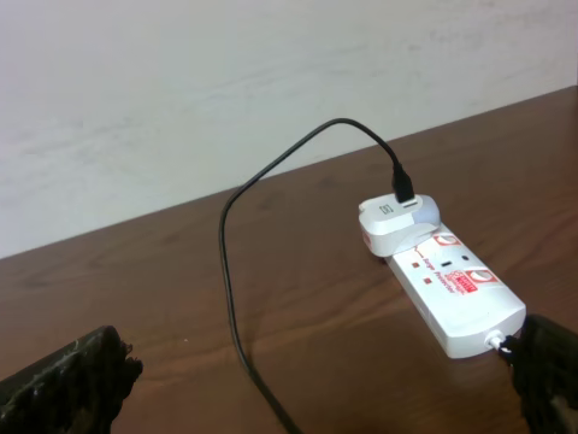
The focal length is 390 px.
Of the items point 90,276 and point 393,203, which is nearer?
point 393,203

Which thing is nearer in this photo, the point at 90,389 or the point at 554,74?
the point at 90,389

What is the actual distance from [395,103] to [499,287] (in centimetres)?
38.3

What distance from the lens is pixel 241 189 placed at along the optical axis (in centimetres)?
57.0

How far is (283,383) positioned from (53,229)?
0.49m

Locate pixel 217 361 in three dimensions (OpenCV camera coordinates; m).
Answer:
(-0.059, 0.119, 0.328)

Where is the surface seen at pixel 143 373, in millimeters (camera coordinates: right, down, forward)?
(-123, 133, 340)

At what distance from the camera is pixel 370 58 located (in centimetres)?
55.2

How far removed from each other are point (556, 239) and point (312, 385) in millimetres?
254

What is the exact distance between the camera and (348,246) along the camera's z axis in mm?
411

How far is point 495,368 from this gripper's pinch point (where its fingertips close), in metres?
0.22

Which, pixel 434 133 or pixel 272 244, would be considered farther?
pixel 434 133

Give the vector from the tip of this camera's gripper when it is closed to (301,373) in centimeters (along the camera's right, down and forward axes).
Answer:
(0.5, 8.3, 19.9)

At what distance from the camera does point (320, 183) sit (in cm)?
55.4

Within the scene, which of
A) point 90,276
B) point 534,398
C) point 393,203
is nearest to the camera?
point 534,398

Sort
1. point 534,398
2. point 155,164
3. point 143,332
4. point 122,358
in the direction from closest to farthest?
point 534,398, point 122,358, point 143,332, point 155,164

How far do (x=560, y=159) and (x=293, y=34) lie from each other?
37.3 cm

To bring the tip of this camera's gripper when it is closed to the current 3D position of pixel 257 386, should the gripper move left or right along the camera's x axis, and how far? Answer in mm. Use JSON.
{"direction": "left", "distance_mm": 29}

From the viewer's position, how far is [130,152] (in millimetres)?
571

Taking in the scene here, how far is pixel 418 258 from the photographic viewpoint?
32.8 centimetres

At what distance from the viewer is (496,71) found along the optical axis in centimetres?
58.5

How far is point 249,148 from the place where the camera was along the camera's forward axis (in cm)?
59.2

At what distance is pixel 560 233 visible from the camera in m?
0.34

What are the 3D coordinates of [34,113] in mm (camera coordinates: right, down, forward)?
(-336, -137, 532)

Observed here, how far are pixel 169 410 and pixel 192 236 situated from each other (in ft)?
0.84

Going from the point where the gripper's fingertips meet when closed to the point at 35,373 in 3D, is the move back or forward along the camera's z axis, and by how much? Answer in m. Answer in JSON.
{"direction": "back", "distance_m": 0.019}

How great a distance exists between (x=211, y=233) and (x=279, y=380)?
26.2cm
